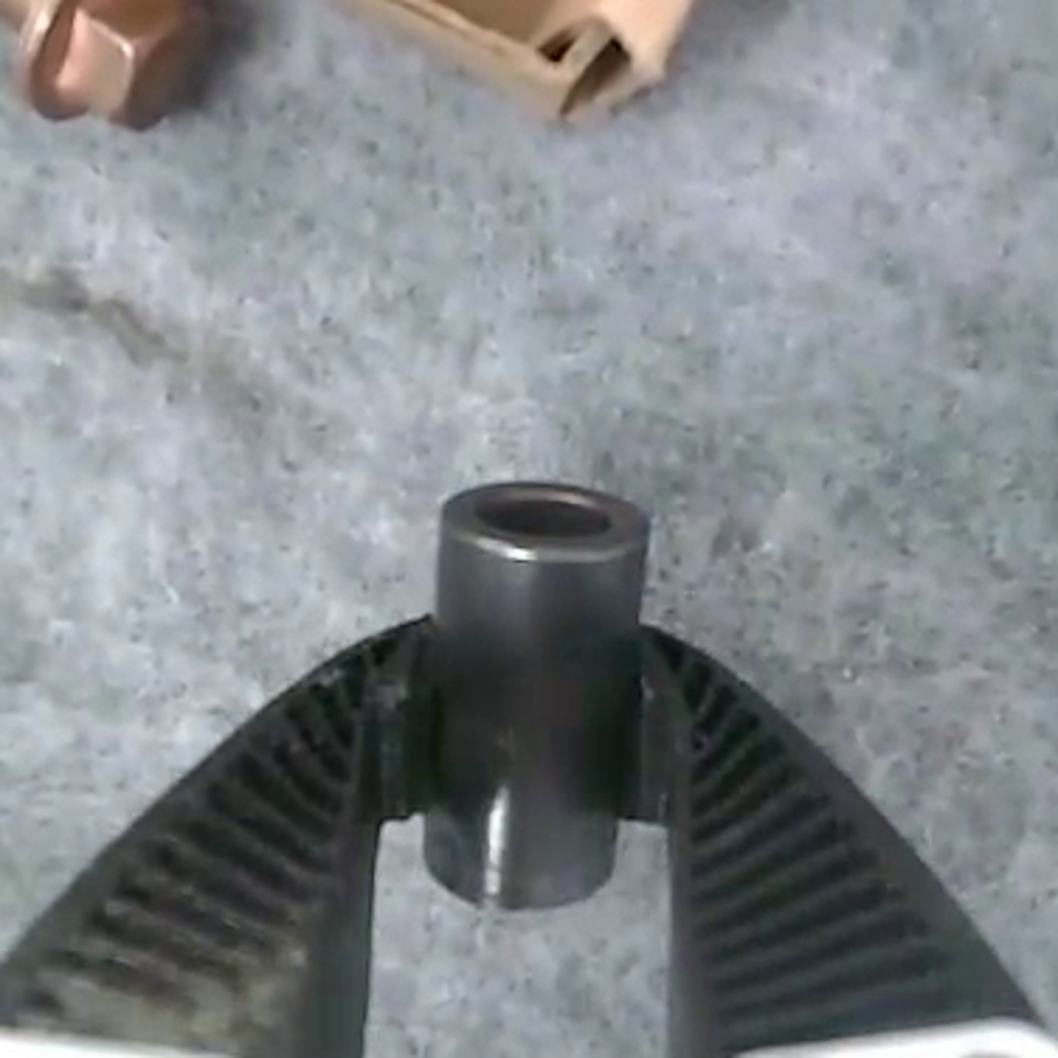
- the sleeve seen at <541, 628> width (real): 1.9cm.
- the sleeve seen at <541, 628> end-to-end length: 3.9cm.
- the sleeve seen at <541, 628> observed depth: 11.1cm.
